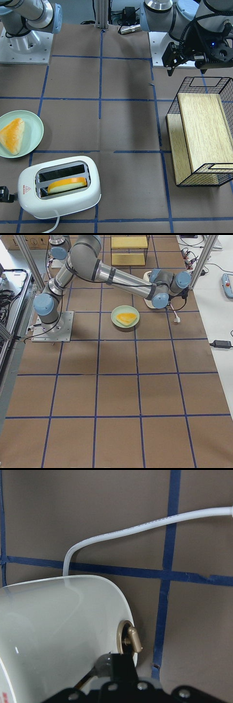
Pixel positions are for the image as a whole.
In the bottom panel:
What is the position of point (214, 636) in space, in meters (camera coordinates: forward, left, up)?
(0.227, -0.096, -0.049)

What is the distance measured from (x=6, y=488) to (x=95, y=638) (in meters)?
0.253

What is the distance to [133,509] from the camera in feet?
0.783

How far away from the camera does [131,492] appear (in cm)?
23.7

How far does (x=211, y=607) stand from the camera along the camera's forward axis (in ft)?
0.735

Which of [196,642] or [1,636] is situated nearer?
[1,636]

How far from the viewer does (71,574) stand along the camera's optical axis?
0.279 meters

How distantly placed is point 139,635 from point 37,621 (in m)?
0.141

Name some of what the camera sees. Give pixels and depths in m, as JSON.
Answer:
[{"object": "gold knob", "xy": [129, 637], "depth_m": 0.212}, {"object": "grey lever", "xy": [103, 661], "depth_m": 0.171}]

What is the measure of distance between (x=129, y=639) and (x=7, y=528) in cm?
23.5

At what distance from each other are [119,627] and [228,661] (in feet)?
0.373

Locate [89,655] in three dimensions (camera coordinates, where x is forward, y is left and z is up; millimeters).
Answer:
(165, 20, -51)

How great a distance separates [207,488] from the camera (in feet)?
0.687

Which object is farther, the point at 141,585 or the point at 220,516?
the point at 141,585

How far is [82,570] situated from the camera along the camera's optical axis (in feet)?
0.899

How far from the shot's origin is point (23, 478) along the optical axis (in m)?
0.288

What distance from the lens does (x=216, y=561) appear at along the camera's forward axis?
21.6 centimetres
